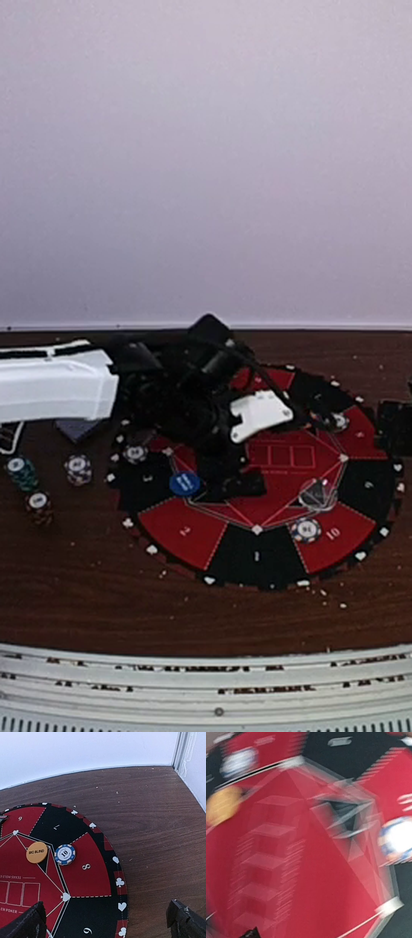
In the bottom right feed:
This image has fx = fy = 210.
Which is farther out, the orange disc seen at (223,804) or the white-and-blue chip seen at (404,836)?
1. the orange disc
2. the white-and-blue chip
1.
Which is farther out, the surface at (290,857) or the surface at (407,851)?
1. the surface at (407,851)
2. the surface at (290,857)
2.
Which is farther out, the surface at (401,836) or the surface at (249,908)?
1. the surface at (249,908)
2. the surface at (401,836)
1.
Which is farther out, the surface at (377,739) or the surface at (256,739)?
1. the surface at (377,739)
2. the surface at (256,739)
2.
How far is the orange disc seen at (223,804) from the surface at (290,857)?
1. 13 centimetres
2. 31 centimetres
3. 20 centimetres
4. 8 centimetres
1.
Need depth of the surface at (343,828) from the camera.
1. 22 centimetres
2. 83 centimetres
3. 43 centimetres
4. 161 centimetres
1.
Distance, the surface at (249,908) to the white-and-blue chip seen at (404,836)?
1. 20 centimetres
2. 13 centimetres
1.
